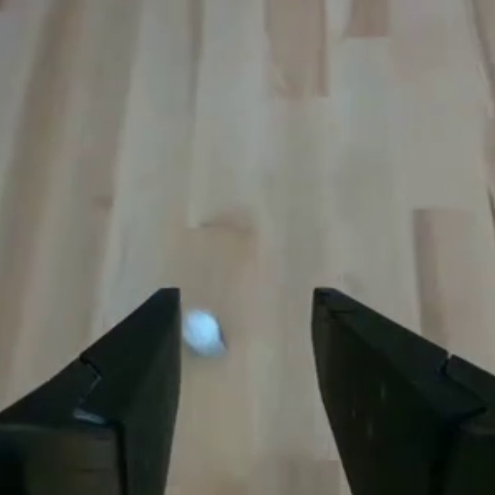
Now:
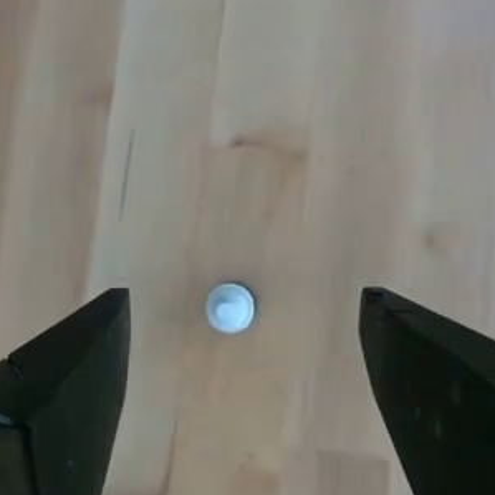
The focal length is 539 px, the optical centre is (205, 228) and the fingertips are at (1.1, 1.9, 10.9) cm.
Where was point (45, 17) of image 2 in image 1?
[67, 148]
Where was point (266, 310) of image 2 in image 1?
[231, 345]
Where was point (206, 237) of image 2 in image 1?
[185, 293]
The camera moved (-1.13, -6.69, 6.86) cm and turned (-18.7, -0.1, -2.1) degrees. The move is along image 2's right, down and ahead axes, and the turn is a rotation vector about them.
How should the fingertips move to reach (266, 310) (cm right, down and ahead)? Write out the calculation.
Match in image 1: (231, 345)
Lens distortion: small
Without the rotation = (231, 345) rotated by (18.7, 0.1, 2.1) degrees = (230, 168)
Parallax in y = 168 − 310 = -142 px
Pixels from centre = 168 − 228 = -60 px
Depth = (focal length × move down − pixels from centre × move ahead) ÷ parallax = (539 × (-6.69) − (-60) × 6.86) ÷ (-142) = (-3605.91 − (-411.6)) ÷ (-142) = -3194.31 ÷ (-142) = 22.5 cm
Right of the camera = (x − centre x) × depth ÷ focal length = (266 − 205) × 22.5 ÷ 539 = 2.5 cm
Down from the camera = (y − centre y) × depth ÷ focal length = (310 − 228) × 22.5 ÷ 539 = 3.4 cm
From the fingertips = (right, down, depth) − fingertips = (2.5, 3.4, 22.5) − (1.1, 1.9, 10.9) = (1.4, 1.5, 11.6) cm
Between the fingers? no
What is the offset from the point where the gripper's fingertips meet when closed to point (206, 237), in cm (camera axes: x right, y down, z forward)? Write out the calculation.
Match in image 1: (185, 293)
Lens distortion: small
Without the rotation = (185, 293) rotated by (18.7, 0.1, 2.1) degrees = (187, 114)
Parallax in y = 114 − 237 = -123 px
Pixels from centre = 114 − 228 = -114 px
Depth = (focal length × move down − pixels from centre × move ahead) ÷ parallax = (539 × (-6.69) − (-114) × 6.86) ÷ (-123) = (-3605.91 − (-782.04)) ÷ (-123) = -2823.87 ÷ (-123) = 23.0 cm
Right of the camera = (x − centre x) × depth ÷ focal length = (206 − 205) × 23.0 ÷ 539 = 0.0 cm
Down from the camera = (y − centre y) × depth ÷ focal length = (237 − 228) × 23.0 ÷ 539 = 0.4 cm
From the fingertips = (right, down, depth) − fingertips = (0.0, 0.4, 23.0) − (1.1, 1.9, 10.9) = (-1.1, -1.5, 12.1) cm
Between the fingers? no
